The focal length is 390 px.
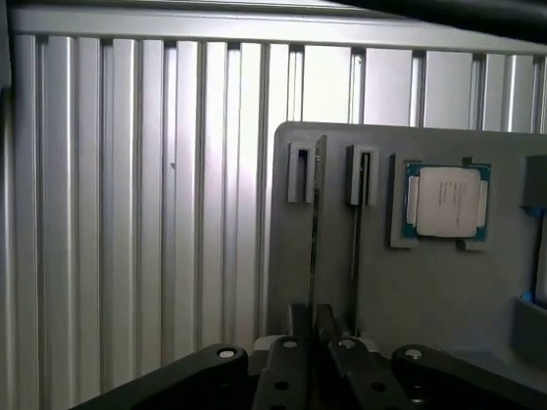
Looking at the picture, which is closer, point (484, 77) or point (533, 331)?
point (533, 331)

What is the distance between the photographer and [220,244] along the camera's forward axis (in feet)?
0.825

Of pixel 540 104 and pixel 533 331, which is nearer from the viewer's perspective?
pixel 533 331

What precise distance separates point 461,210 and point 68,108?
0.252m

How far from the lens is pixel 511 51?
24.3 centimetres

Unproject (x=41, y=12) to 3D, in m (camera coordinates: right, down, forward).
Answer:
(-0.146, -0.122, 0.244)

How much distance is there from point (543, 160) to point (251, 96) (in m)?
0.180

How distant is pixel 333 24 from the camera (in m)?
0.243

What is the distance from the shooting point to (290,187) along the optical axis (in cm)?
23.0

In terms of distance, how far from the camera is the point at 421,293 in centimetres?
24.2

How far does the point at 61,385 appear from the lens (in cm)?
25.5

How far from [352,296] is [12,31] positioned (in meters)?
0.271

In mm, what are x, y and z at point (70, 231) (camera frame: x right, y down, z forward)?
(-132, 17, 251)

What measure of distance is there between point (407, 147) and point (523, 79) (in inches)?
3.62

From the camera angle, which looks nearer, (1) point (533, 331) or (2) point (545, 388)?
(1) point (533, 331)

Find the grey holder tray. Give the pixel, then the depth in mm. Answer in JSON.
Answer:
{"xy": [426, 310], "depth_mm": 242}

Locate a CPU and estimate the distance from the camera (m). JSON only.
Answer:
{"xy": [447, 201], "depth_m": 0.225}

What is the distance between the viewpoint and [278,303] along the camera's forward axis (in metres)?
0.241

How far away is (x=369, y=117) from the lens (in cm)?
24.4
